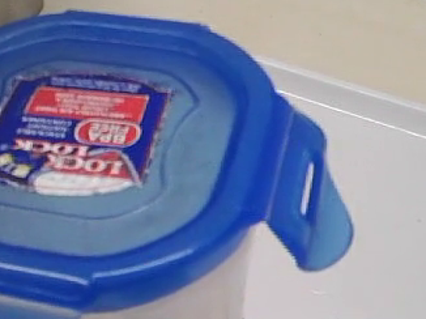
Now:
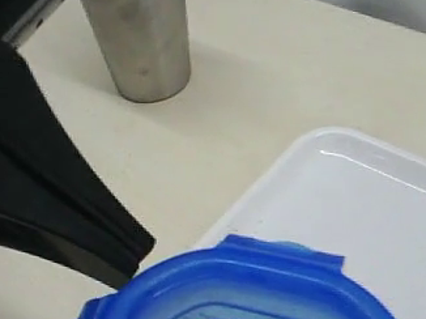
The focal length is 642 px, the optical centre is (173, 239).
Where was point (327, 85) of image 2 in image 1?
[182, 13]
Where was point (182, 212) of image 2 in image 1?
hidden
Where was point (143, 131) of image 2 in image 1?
out of view
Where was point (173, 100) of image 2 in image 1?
hidden
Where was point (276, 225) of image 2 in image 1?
hidden
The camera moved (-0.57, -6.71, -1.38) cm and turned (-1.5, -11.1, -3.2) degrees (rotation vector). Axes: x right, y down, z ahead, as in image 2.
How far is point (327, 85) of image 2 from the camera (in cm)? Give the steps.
Match in image 1: (182, 13)
Lens distortion: small
Without the rotation = (182, 13) rotated by (1.5, 11.1, 3.2) degrees = (323, -7)
Disparity in y = -7 - 85 = -92 px
Pixels from centre = -7 - 239 = -246 px
Depth = (focal length * move down - pixels from centre * move ahead) / disparity = (642 * (-6.71) - (-246) * (-1.38)) / (-92) = (-4307.82 - 339.48) / (-92) = -4647.3 / (-92) = 50.5 cm
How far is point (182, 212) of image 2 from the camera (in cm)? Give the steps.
Match in image 1: hidden, so can't triangulate
Estimated depth ~ 43.9 cm
